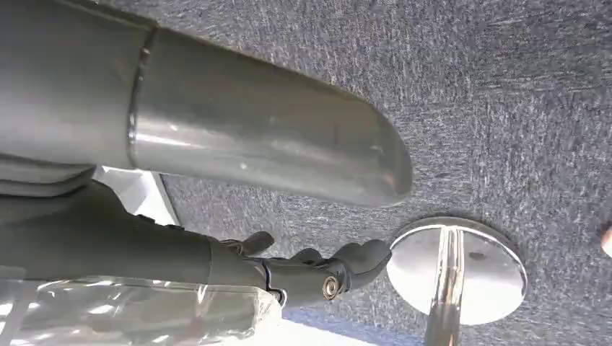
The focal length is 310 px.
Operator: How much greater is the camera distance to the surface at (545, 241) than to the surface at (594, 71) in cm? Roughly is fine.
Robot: roughly 15 centimetres
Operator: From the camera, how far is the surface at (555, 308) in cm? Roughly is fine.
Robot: roughly 69 centimetres
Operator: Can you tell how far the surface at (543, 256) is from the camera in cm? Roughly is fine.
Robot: roughly 65 centimetres
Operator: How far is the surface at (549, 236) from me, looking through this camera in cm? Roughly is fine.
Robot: roughly 63 centimetres
